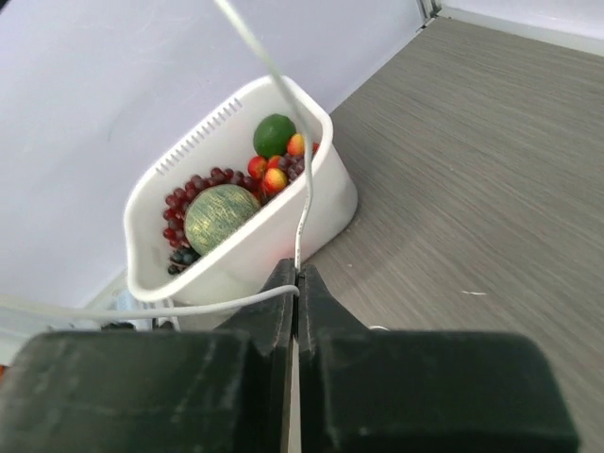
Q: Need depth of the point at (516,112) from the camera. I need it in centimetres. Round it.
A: 48 centimetres
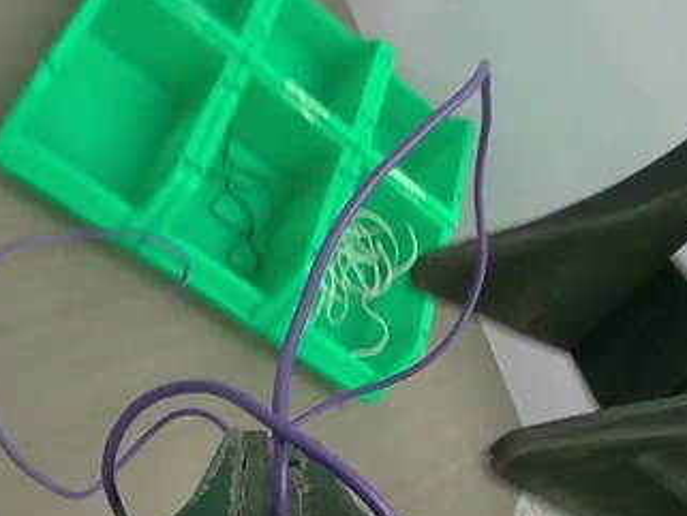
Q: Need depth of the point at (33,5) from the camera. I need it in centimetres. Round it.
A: 67 centimetres
